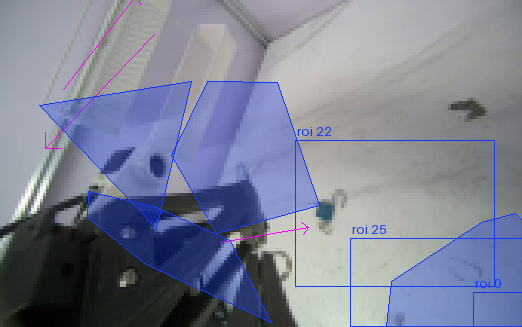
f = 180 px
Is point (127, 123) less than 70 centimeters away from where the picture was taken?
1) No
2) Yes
2) Yes

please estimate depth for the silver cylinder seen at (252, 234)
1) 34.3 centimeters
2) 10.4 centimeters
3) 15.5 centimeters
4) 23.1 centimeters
2) 10.4 centimeters

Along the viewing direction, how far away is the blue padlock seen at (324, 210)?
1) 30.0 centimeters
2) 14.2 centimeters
1) 30.0 centimeters

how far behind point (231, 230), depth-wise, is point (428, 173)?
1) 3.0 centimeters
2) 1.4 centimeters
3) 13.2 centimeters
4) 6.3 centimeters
3) 13.2 centimeters

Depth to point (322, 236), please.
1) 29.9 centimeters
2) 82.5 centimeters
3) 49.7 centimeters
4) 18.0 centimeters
1) 29.9 centimeters

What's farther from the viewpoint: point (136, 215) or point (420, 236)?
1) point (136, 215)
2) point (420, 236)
2) point (420, 236)

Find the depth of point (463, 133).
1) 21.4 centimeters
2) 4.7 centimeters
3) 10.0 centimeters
1) 21.4 centimeters

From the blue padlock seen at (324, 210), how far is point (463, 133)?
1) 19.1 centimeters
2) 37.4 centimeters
1) 19.1 centimeters

